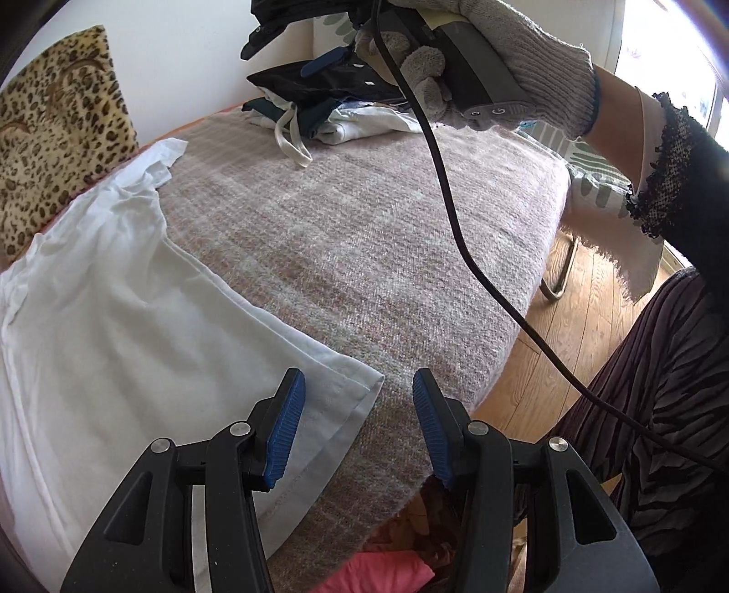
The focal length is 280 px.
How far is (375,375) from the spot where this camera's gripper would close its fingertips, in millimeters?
8

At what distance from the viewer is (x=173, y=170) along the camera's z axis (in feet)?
0.85

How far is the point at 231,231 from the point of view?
7.47 inches

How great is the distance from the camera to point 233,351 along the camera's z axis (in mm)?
135

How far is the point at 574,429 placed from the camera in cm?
21.5

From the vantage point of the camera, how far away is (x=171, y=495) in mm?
46

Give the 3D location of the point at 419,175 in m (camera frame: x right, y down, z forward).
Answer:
(0.058, -0.122, 0.247)

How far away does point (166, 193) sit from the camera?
0.754ft

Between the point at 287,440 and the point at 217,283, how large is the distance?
11.5 centimetres

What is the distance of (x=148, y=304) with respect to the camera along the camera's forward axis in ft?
0.49

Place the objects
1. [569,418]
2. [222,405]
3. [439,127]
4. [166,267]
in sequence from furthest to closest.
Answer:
[439,127] → [569,418] → [166,267] → [222,405]

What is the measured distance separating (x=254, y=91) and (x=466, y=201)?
2.200ft

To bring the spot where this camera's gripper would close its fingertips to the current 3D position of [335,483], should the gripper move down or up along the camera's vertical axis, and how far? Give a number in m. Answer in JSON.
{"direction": "down", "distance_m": 0.043}

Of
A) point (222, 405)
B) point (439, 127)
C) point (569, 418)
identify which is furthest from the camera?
point (439, 127)

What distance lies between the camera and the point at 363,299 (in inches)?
6.21

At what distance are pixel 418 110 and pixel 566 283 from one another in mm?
804

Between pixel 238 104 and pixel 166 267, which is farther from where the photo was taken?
pixel 238 104

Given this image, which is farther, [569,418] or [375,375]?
[569,418]

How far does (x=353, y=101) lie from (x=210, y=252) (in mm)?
255

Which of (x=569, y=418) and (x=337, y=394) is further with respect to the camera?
(x=569, y=418)

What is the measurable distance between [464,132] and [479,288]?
1.048 feet

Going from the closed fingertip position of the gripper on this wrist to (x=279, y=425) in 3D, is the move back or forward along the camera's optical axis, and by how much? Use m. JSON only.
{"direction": "back", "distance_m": 0.050}

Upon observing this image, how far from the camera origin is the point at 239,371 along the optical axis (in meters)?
0.13

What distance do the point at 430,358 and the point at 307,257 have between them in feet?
0.32

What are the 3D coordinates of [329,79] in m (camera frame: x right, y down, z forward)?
(-0.041, -0.303, 0.291)

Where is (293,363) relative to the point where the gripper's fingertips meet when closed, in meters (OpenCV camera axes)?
(-0.032, -0.005, 0.002)

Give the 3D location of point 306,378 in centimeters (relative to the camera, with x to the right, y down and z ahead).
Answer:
(-2.5, 3.6, 12.9)
